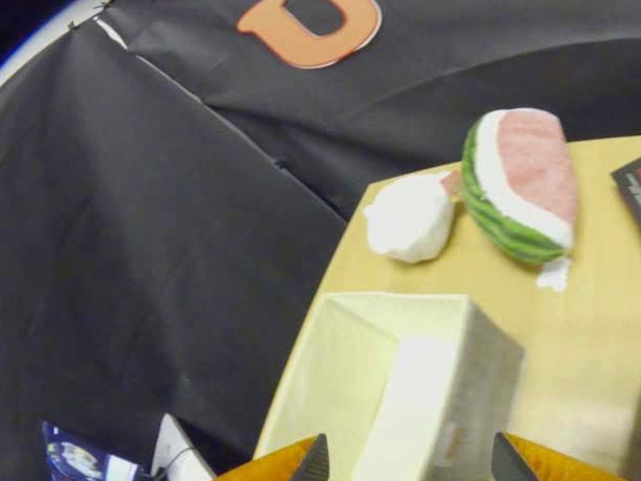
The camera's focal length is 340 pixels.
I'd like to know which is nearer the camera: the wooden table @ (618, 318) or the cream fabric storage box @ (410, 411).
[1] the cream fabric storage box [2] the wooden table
2
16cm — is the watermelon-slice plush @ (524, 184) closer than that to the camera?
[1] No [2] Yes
1
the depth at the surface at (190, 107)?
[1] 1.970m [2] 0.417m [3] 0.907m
3
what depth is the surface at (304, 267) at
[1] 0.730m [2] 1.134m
2
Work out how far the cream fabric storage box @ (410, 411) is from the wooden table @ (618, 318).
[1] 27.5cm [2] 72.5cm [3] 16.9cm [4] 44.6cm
1
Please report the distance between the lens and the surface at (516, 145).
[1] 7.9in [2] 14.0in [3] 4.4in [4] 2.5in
2
